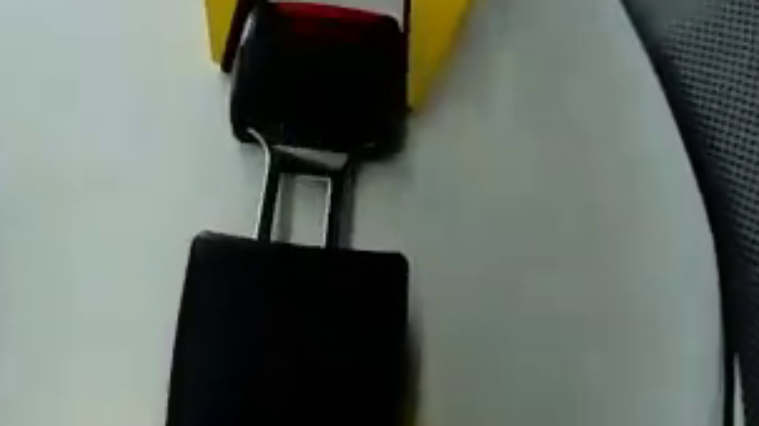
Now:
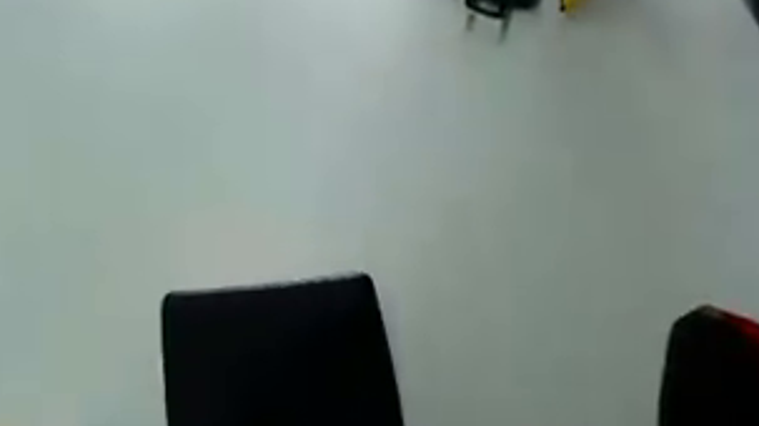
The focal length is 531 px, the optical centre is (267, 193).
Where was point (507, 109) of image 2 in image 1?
out of view
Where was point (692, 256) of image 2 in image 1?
hidden
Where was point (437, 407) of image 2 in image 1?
[8, 221]
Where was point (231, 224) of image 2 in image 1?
out of view
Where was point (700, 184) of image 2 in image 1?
out of view
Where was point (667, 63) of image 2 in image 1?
out of view
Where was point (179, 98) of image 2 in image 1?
out of view
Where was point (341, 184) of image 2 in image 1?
out of view
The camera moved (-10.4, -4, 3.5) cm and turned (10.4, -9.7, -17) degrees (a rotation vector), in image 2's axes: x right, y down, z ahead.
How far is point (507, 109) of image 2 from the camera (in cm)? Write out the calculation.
In image 1: out of view, so can't triangulate
Depth: about 19.7 cm
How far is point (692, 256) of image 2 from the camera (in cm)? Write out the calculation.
In image 1: hidden, so can't triangulate
Depth: about 15.2 cm
